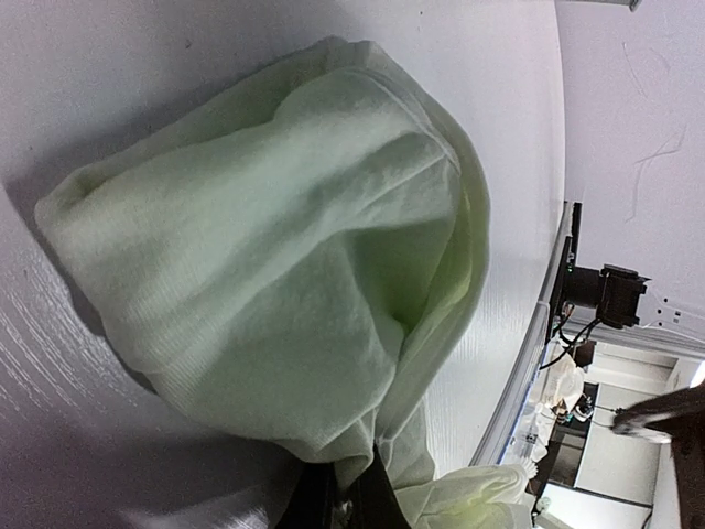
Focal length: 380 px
(1) Given point [583, 454] and point [512, 243], return the one farther from the camera.
Solution: point [583, 454]
(2) Given point [259, 474] and point [111, 98], return the one farther from the camera.
Solution: point [259, 474]
(3) Given point [541, 356] and point [480, 207], return the one farther from the camera.
Solution: point [541, 356]
(4) depth of point [223, 510]
Solution: 6.9 centimetres
(5) Estimate, in the real 3D scene, the distance from point [512, 243] to point [111, 98].
Solution: 25.1 centimetres
